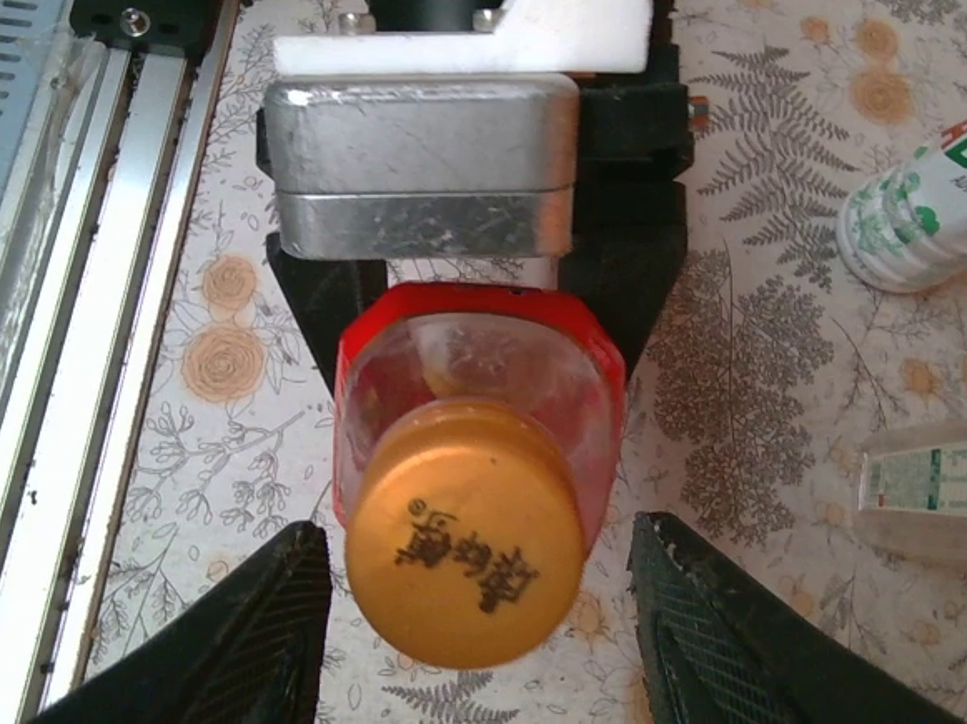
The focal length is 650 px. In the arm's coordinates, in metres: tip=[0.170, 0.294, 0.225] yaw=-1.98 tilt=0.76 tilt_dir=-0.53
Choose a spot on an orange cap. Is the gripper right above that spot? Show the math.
Orange cap: pixel (466, 555)
Where the gripper would land: (482, 547)
Offset right in the picture ≈ -0.004 m
Offset up in the picture ≈ 0.000 m
Picture right, in the arm's axes = (cos(yaw), sin(yaw)) = (cos(-1.98), sin(-1.98)) = (-0.398, -0.917)
Picture up, in the arm's axes = (-sin(yaw), cos(yaw)) = (0.917, -0.398)
Move = offset right · picture right + offset up · picture up = -0.004 · (-0.398, -0.917) + 0.000 · (0.917, -0.398) = (0.002, 0.004) m
Target = tip + move = (0.170, 0.294) + (0.002, 0.004) = (0.172, 0.298) m
Distance to move = √(0.002² + 0.004²) = 0.004 m
Lined up (within 0.02 m)? 0.004 < 0.02, so yes
